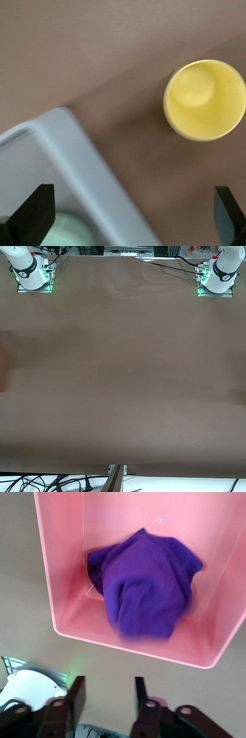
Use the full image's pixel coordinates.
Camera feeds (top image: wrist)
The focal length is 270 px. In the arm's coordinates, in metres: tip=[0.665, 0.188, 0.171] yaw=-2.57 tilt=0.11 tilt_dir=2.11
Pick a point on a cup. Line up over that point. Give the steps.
Cup: pixel (206, 100)
Where the gripper would land: (144, 107)
Gap right in the picture ≈ 0.076 m
Gap up in the picture ≈ 0.009 m
Picture right, in the arm's axes = (cos(yaw), sin(yaw)) = (cos(-2.57), sin(-2.57)) = (-0.841, -0.541)
Picture up, in the arm's axes = (-sin(yaw), cos(yaw)) = (0.541, -0.841)
Move = gap right · picture right + gap up · picture up = 0.076 · (-0.841, -0.541) + 0.009 · (0.541, -0.841) = (-0.059, -0.049) m
Target = tip + move = (0.665, 0.188) + (-0.059, -0.049) = (0.606, 0.139) m
Distance to move = √((-0.059)² + (-0.049)²) = 0.077 m
Already lined up (within 0.02 m)? 0.077 ≥ 0.02, so no
